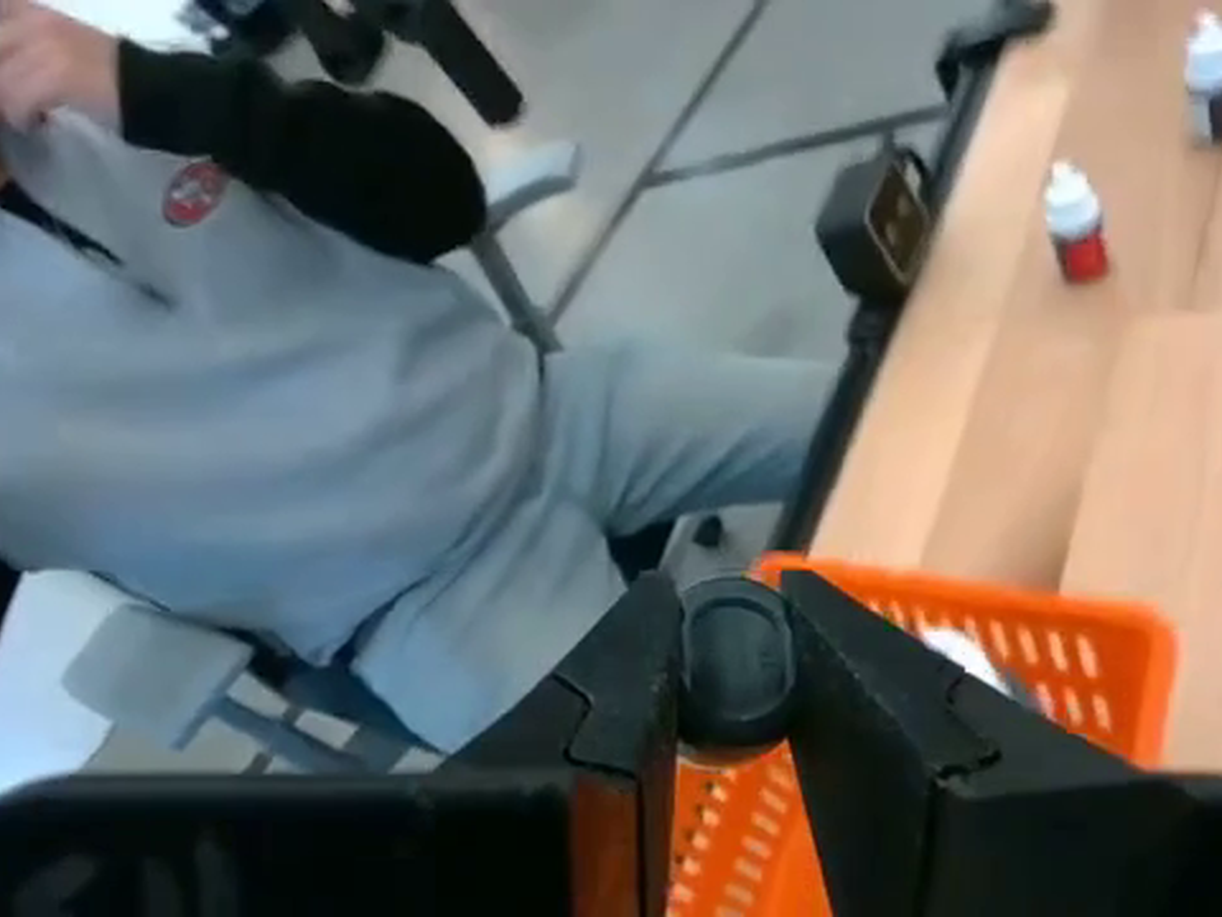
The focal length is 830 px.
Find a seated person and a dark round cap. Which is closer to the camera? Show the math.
Seated person: at (258, 332), depth ≈ 61.8 cm
Dark round cap: at (734, 658), depth ≈ 9.3 cm
Compare the depths: 9.3 < 61.8
Answer: dark round cap
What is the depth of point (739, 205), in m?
2.239
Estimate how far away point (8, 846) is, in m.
0.035
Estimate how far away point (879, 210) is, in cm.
35.5
